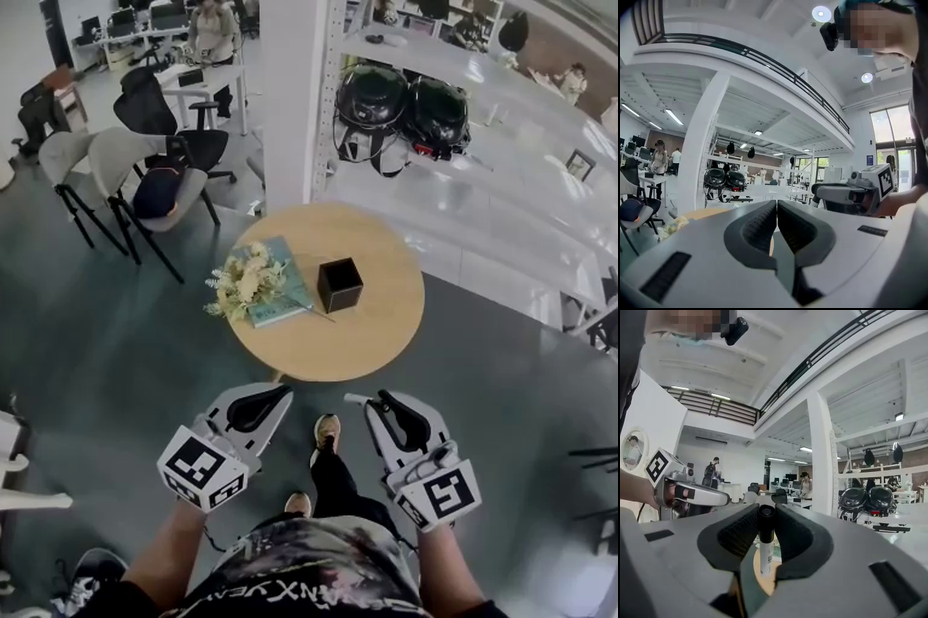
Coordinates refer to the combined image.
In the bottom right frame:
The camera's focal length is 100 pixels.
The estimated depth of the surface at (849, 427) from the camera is 2533 mm.
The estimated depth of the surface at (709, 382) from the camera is 4069 mm.
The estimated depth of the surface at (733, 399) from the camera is 5102 mm.
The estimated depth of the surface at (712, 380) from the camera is 3978 mm.
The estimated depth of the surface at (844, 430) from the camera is 2765 mm.
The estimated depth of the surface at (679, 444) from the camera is 2805 mm.
